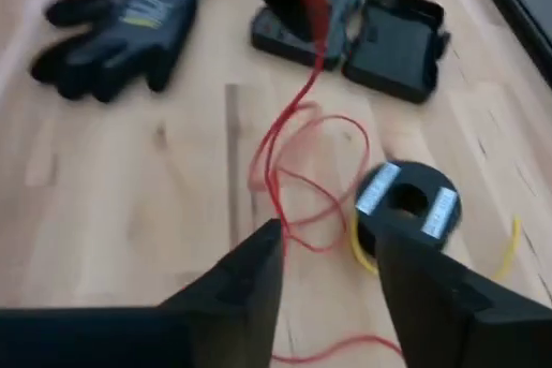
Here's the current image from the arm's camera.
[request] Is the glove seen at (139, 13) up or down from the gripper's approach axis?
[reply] up
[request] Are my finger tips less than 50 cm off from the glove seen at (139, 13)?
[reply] yes
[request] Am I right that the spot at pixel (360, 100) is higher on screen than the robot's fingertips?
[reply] yes
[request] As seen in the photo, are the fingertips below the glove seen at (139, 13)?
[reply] yes
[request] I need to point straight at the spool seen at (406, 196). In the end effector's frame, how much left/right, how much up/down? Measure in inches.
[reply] right by 2.4 in, down by 1.6 in
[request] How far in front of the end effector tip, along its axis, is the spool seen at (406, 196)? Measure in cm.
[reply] roughly 12.2 cm
